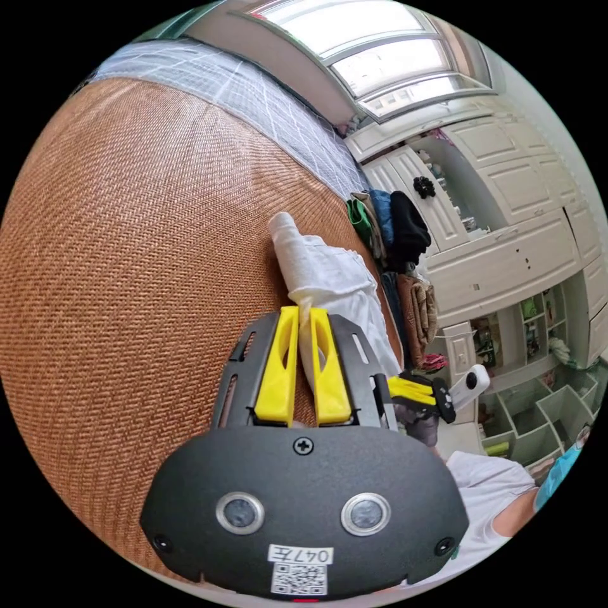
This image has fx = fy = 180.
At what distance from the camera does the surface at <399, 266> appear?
119.2cm
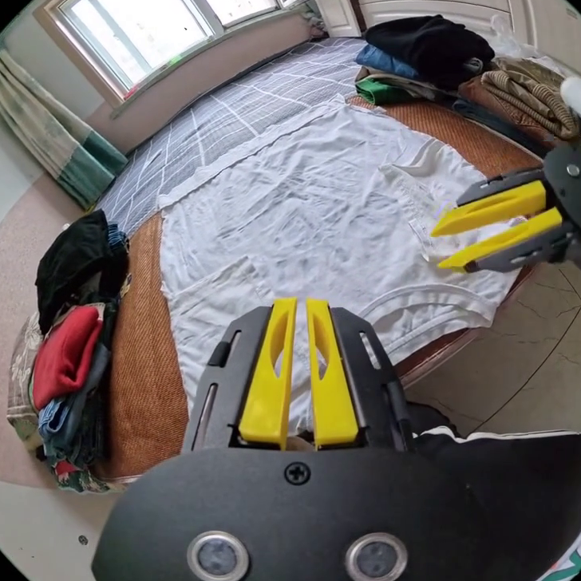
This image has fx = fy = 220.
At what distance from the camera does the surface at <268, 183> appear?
86.1cm
